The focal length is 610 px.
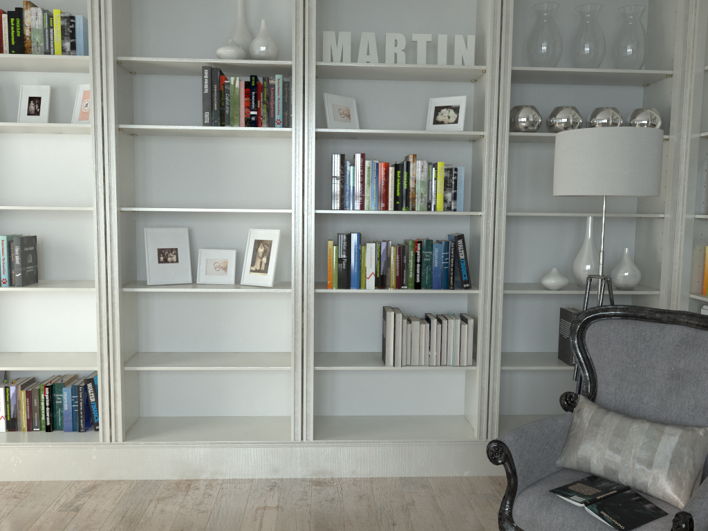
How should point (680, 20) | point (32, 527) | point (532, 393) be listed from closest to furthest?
1. point (32, 527)
2. point (680, 20)
3. point (532, 393)

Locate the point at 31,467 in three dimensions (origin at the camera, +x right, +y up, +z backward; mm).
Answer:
(-1637, -1026, -3111)

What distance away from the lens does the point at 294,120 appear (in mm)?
3020

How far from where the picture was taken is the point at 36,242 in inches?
129

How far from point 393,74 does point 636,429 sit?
2076mm

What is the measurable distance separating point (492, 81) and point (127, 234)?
2050 millimetres

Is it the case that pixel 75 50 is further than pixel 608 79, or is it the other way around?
pixel 608 79

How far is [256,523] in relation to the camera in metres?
2.73

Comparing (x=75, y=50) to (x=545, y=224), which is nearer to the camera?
(x=75, y=50)

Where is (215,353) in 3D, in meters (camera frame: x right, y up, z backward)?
(-0.78, -0.50, -3.45)

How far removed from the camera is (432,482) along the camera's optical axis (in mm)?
3163

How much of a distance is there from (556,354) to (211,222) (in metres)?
2.11

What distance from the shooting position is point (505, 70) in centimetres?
306

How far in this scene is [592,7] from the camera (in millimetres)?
3228

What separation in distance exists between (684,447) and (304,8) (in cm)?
254

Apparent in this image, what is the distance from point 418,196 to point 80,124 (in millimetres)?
1721

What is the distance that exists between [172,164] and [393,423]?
6.21 feet

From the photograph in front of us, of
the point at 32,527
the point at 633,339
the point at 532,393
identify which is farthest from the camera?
the point at 532,393

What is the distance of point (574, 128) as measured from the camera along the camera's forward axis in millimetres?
3146

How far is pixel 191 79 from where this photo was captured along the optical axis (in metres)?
3.34

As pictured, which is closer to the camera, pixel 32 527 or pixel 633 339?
pixel 633 339

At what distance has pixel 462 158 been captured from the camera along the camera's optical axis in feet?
11.4

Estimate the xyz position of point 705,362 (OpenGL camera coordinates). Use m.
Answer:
(1.26, -0.35, -2.19)
